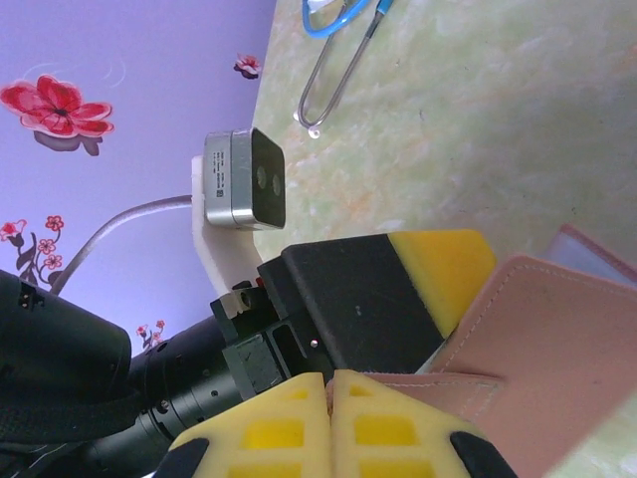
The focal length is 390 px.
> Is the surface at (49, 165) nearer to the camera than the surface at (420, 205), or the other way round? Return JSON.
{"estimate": "surface at (420, 205)"}
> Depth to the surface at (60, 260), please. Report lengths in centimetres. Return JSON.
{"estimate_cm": 51.1}
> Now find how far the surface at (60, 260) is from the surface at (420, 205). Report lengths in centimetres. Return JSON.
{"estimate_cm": 47.9}
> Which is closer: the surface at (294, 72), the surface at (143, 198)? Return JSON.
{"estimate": "surface at (294, 72)"}
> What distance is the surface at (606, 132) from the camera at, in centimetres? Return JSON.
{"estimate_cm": 20.1}
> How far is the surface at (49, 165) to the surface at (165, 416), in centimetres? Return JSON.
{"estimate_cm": 46.6}
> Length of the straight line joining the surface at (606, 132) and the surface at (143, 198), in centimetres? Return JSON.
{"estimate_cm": 54.1}
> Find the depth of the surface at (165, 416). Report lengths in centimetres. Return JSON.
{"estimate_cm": 15.8}
